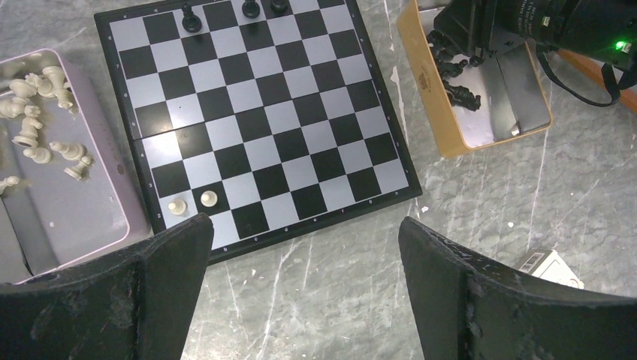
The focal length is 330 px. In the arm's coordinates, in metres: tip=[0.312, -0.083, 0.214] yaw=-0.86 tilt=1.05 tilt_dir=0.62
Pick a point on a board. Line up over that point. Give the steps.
Board: pixel (261, 124)
Going straight down, the gripper lands at: (284, 227)
Offset right in the image ~ -0.027 m
Offset up in the image ~ 0.109 m
Image right, in the arm's axes = (cos(yaw), sin(yaw)) = (cos(-0.86), sin(-0.86)) = (0.652, -0.758)
Image up, in the arm's axes = (-sin(yaw), cos(yaw)) = (0.758, 0.652)
Move = offset right * image right + offset up * image up = -0.027 * (0.652, -0.758) + 0.109 * (0.758, 0.652) = (0.065, 0.092) m
Goal = tip + move = (0.312, -0.083) + (0.065, 0.092) = (0.377, 0.009) m
Distance to move = sqrt(0.065**2 + 0.092**2) = 0.113 m
Lined up to begin with (within 0.02 m)? 0.113 >= 0.02, so no
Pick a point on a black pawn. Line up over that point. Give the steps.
Black pawn: pixel (191, 22)
Going straight down, the gripper lands at: (284, 227)
Offset right in the image ~ -0.104 m
Offset up in the image ~ 0.211 m
Image right, in the arm's axes = (cos(yaw), sin(yaw)) = (cos(-0.86), sin(-0.86)) = (0.652, -0.758)
Image up, in the arm's axes = (-sin(yaw), cos(yaw)) = (0.758, 0.652)
Move = offset right * image right + offset up * image up = -0.104 * (0.652, -0.758) + 0.211 * (0.758, 0.652) = (0.092, 0.216) m
Goal = tip + move = (0.312, -0.083) + (0.092, 0.216) = (0.404, 0.133) m
Distance to move = sqrt(0.092**2 + 0.216**2) = 0.235 m
Lined up to begin with (within 0.02 m)? 0.235 >= 0.02, so no
